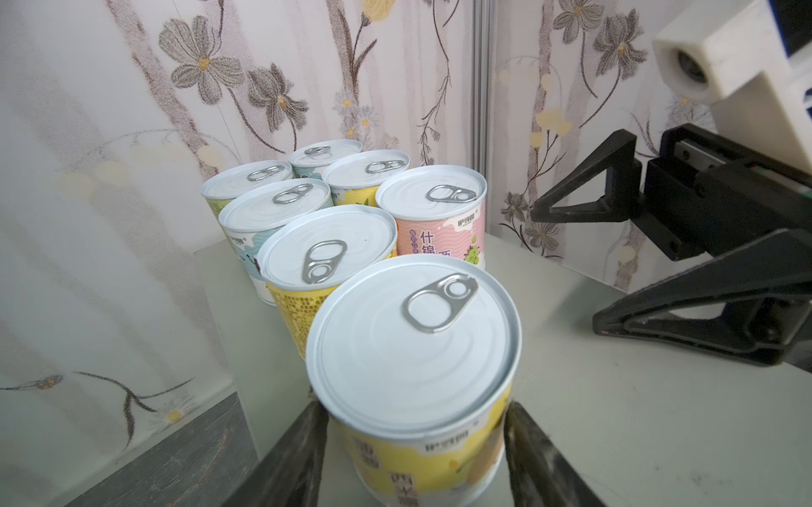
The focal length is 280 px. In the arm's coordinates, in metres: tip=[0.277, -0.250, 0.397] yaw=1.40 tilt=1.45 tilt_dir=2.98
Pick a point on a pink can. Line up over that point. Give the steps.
Pink can: at (432, 197)
Where the gripper would land: (412, 413)
Gap right in the picture ≈ 0.016 m
Gap up in the picture ≈ 0.119 m
Picture right, in the arm's axes = (cos(yaw), sin(yaw)) = (cos(1.40), sin(1.40)) = (0.170, 0.985)
Picture up, in the arm's axes = (-sin(yaw), cos(yaw)) = (-0.985, 0.170)
Move = gap right × picture right + gap up × picture up = 0.016 × (0.170, 0.985) + 0.119 × (-0.985, 0.170) = (-0.114, 0.036) m
Target = tip + move = (0.277, -0.250) + (-0.114, 0.036) = (0.163, -0.214) m
Distance to move = √((-0.114)² + 0.036²) = 0.120 m
Lined up before the move (within 0.02 m)? 0.120 ≥ 0.02, so no
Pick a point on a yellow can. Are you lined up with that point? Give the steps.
Yellow can: at (334, 241)
Where the gripper would land: (412, 413)
Gap right in the picture ≈ -0.041 m
Gap up in the picture ≈ 0.080 m
Picture right, in the arm's axes = (cos(yaw), sin(yaw)) = (cos(1.40), sin(1.40)) = (0.170, 0.985)
Picture up, in the arm's axes = (-sin(yaw), cos(yaw)) = (-0.985, 0.170)
Move = gap right × picture right + gap up × picture up = -0.041 × (0.170, 0.985) + 0.080 × (-0.985, 0.170) = (-0.086, -0.027) m
Target = tip + move = (0.277, -0.250) + (-0.086, -0.027) = (0.191, -0.277) m
Distance to move = √((-0.086)² + (-0.027)²) = 0.090 m
Lined up (within 0.02 m)? 0.090 ≥ 0.02, so no
